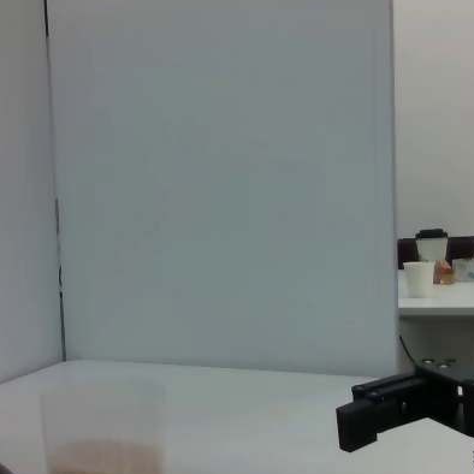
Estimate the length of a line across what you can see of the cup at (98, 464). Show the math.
True span: about 6.2 cm
Opposite edges: (47, 465), (163, 463)
Apparent span = sqrt((163 - 47)^2 + (465 - 463)^2) = 116 px
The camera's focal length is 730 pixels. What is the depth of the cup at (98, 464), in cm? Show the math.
Depth = focal length * true span / apparent span = 730 * 6.2 / 116 = 39.0 cm
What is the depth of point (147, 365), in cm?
85.5
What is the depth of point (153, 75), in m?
0.824
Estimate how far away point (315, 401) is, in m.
0.664
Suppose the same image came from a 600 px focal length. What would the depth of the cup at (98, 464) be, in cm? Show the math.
Depth = focal length * true span / apparent span = 600 * 6.2 / 116 = 32.1 cm
